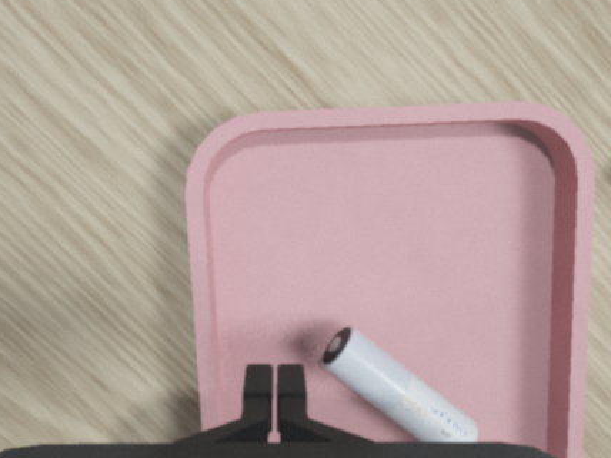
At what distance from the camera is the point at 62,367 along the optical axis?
0.689 feet

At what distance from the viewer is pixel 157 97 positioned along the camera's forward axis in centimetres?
19.4

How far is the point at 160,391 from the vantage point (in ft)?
0.702

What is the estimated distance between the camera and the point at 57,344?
0.208 metres

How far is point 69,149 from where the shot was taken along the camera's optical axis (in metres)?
0.195

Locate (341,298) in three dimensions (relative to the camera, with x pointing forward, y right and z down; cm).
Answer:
(20.8, 1.6, 3.1)

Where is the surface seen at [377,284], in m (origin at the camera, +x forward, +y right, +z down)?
(0.208, 0.032, 0.024)

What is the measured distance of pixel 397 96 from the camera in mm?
199

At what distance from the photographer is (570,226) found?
19.5 centimetres

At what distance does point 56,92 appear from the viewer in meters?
0.191
